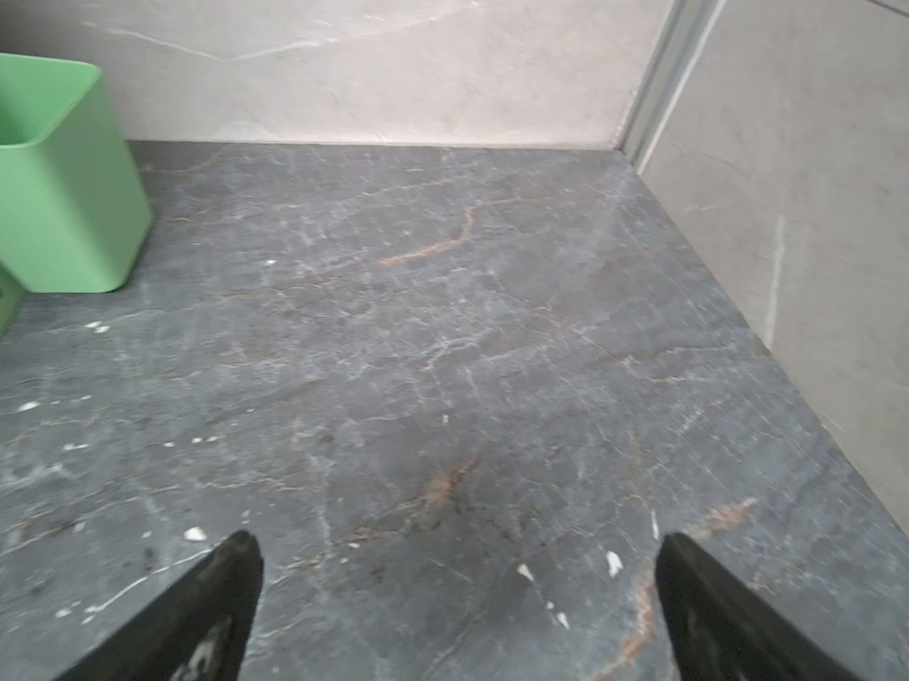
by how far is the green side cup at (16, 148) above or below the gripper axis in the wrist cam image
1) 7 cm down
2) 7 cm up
2)

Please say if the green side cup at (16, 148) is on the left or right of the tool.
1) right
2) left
2)

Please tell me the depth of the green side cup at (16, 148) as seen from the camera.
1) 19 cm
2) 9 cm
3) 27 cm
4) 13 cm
1)

